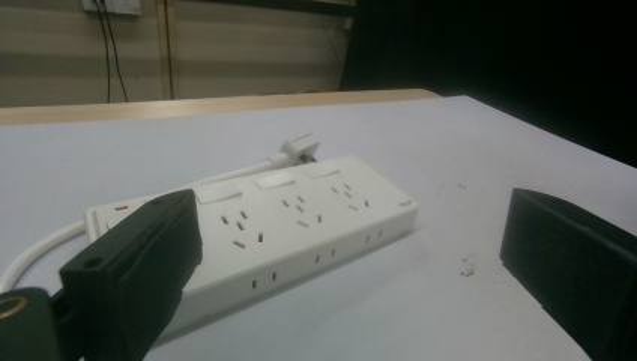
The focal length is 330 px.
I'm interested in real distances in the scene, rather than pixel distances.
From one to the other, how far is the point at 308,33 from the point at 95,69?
3.059ft

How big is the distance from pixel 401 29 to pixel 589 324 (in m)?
1.403

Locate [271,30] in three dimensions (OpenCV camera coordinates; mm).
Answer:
(-220, -694, 1507)

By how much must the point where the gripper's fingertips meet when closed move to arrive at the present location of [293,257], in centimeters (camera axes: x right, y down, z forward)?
(-2.4, 3.8, 7.8)

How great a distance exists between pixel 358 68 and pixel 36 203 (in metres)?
1.514

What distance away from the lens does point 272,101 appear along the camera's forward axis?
51.2 cm

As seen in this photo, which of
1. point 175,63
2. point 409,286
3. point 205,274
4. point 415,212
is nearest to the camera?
point 205,274

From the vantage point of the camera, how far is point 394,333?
185mm

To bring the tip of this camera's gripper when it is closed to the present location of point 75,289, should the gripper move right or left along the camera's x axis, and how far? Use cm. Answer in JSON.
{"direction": "left", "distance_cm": 5.1}

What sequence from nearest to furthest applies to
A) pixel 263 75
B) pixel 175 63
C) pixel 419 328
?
pixel 419 328, pixel 175 63, pixel 263 75

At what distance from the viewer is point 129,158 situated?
0.938 feet

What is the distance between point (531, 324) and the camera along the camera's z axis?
207 mm

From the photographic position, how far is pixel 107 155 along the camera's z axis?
0.933 feet

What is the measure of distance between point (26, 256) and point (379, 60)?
144.1cm

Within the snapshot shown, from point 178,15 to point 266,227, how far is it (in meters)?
1.379

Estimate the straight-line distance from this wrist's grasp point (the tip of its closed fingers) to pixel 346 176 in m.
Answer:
0.161

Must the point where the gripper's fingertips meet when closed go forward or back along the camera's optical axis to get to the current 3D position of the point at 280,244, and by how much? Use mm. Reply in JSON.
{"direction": "forward", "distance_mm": 81}

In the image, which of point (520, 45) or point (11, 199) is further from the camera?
point (520, 45)

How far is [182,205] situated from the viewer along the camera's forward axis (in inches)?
3.07

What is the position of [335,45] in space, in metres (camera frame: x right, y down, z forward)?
(0.089, -0.706, 1.706)

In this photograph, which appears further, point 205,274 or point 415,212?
point 415,212

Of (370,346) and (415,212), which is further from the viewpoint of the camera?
(415,212)

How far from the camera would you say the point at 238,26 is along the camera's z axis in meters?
1.425

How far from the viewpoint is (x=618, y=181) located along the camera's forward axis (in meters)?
0.422

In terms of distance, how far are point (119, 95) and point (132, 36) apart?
0.232 meters

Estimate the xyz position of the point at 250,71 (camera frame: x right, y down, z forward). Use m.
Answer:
(-0.327, -0.520, 1.551)

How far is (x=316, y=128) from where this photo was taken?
15.80 inches
